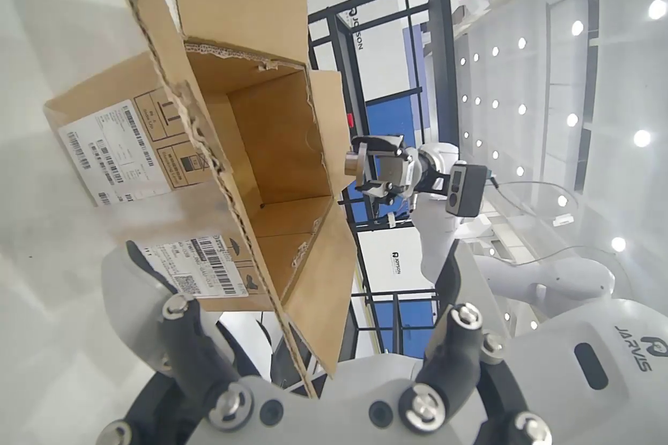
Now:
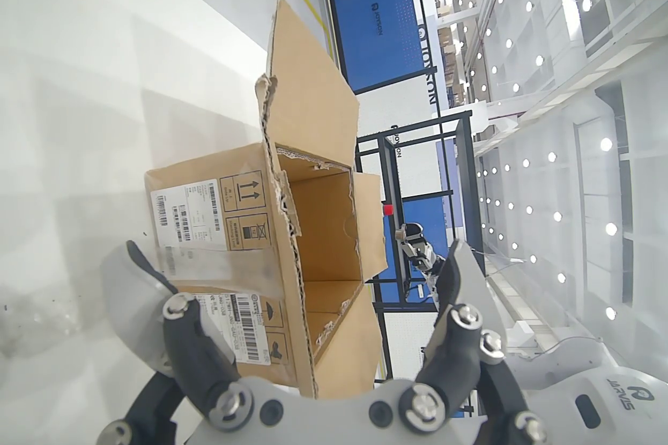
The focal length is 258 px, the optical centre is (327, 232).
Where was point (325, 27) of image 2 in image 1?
out of view
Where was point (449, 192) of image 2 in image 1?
[418, 89]
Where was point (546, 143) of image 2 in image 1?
[517, 28]
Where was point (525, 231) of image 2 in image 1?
[490, 127]
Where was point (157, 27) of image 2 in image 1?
out of view
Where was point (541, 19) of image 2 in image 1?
out of view
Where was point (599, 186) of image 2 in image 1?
[567, 75]
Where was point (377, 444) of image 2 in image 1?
on the gripper
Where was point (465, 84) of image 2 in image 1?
out of view
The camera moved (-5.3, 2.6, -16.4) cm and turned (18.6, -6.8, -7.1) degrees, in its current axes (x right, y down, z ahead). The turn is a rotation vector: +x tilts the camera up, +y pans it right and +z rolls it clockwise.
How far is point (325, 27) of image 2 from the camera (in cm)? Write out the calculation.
Match in image 1: out of view, so can't triangulate
Depth by eye ≈ 296.7 cm
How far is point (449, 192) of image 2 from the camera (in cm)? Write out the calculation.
Match in image 1: (418, 89)
Lens distortion: small
Without the rotation = (418, 89) rotated by (-18.6, 6.8, 7.1) degrees = (453, 193)
Parallax in x = 453 - 449 = 4 px, too small to triangulate
Depth by eye ≈ 294.4 cm
